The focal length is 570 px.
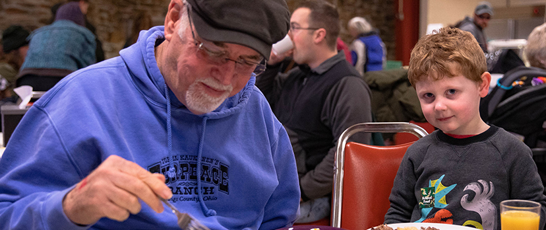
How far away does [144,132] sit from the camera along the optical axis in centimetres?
118

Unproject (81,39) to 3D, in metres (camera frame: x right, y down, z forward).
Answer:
(-1.43, -0.56, 4.37)

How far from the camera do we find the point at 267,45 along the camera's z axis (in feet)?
3.68

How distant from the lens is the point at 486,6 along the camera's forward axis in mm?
6643

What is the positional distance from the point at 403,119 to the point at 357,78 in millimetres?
1072

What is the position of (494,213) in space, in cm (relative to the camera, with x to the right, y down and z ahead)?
(59, 26, 146)

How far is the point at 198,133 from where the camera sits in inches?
49.2

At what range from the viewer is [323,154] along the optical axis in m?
2.73

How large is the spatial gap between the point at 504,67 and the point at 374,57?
321 centimetres

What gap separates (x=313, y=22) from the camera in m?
2.96

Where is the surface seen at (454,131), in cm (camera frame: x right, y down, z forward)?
(53, 5, 161)

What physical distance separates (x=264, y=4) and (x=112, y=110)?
371 mm

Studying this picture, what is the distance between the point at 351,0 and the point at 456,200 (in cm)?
951

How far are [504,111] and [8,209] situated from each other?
2.29 meters

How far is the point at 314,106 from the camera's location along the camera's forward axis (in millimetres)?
2714

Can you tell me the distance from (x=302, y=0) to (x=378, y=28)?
204cm

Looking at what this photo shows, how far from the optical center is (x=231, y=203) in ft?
4.20

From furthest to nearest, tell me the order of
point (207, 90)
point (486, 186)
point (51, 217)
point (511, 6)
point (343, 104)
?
point (511, 6), point (343, 104), point (486, 186), point (207, 90), point (51, 217)

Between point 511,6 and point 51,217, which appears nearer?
point 51,217

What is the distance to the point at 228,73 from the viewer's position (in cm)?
114

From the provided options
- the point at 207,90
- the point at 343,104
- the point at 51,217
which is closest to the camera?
the point at 51,217

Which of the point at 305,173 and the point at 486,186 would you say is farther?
the point at 305,173

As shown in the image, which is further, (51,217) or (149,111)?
(149,111)
